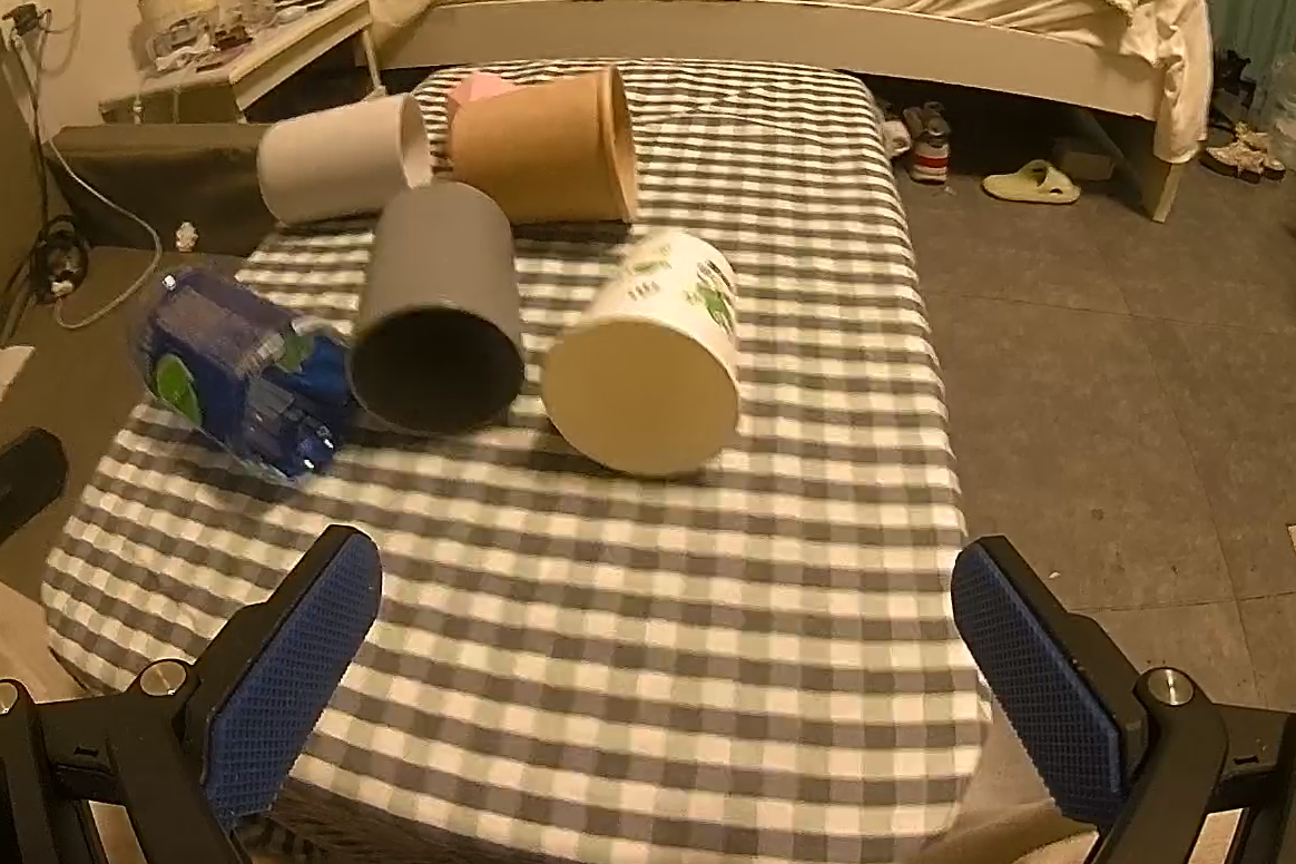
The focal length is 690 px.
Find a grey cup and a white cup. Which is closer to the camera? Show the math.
Grey cup: at (438, 359), depth ≈ 28.0 cm
White cup: at (642, 379), depth ≈ 22.8 cm
Compare the depths: 22.8 < 28.0
Closer to the camera: white cup
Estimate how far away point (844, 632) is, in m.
0.20
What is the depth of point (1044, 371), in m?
0.98
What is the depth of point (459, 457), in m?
0.26
